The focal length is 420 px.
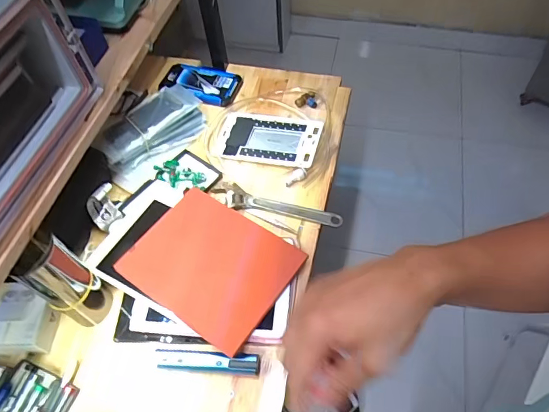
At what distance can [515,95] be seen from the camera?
5.501ft

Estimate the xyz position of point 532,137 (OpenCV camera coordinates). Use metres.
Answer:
(1.018, -0.272, 1.666)

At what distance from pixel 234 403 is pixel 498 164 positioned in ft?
5.261

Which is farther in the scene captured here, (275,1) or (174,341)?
(275,1)

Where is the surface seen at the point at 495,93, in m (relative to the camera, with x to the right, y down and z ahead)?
(0.893, -0.456, 1.704)

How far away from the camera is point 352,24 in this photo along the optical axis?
5.886 ft

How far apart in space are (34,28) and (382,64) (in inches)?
65.06

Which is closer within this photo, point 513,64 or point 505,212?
point 513,64

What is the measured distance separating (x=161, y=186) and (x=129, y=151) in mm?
95

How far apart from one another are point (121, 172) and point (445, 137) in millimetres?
1410

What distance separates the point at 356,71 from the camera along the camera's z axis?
74.69 inches

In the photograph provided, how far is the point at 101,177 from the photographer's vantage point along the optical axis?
0.739 metres

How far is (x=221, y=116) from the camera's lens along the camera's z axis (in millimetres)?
865

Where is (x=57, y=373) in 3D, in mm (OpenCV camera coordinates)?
(-312, 241, 607)

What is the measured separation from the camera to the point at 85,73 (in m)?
0.469

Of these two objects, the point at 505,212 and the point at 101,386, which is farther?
the point at 505,212

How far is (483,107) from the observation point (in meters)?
1.723

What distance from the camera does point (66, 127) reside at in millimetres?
466

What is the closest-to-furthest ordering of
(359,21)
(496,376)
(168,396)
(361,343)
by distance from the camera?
(361,343), (168,396), (496,376), (359,21)

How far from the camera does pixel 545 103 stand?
1.607 meters

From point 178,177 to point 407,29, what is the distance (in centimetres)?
138.9

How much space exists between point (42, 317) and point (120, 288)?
113 mm

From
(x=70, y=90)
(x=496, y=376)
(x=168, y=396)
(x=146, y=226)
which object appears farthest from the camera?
(x=496, y=376)
